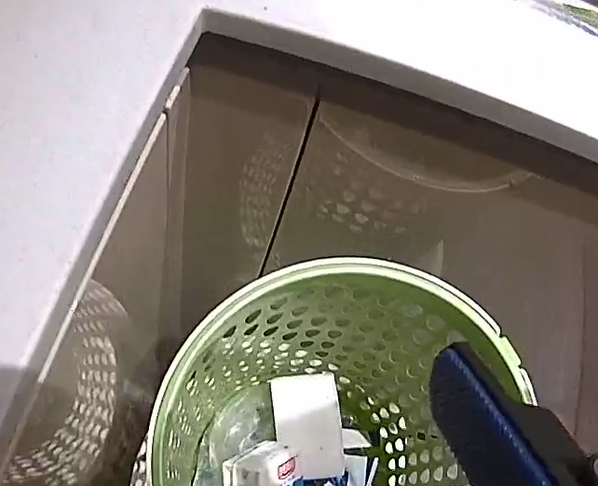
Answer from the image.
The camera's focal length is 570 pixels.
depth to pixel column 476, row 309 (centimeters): 39.8
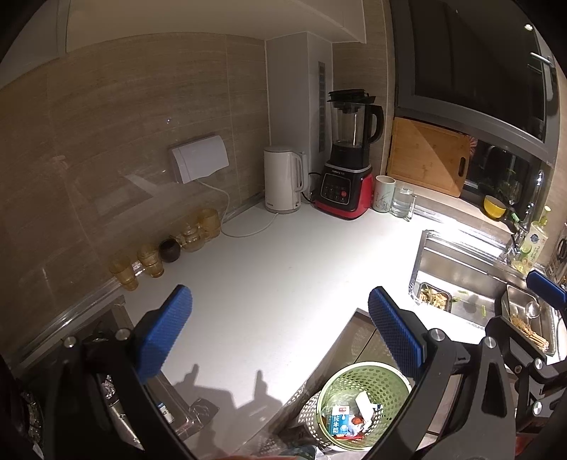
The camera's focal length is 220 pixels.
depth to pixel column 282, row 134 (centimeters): 84.9
